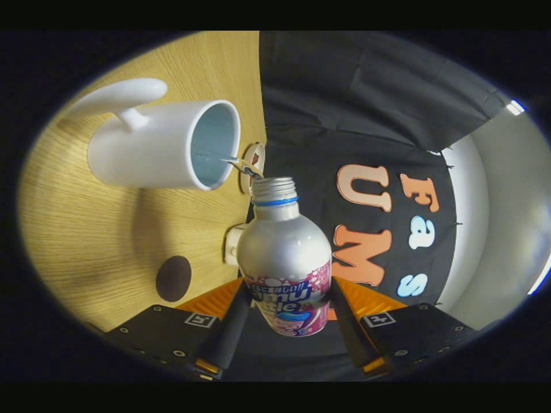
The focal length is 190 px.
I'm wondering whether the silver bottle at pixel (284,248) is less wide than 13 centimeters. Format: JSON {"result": true}
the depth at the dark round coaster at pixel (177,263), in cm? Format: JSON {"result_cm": 25.6}
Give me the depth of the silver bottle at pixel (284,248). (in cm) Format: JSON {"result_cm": 10.5}
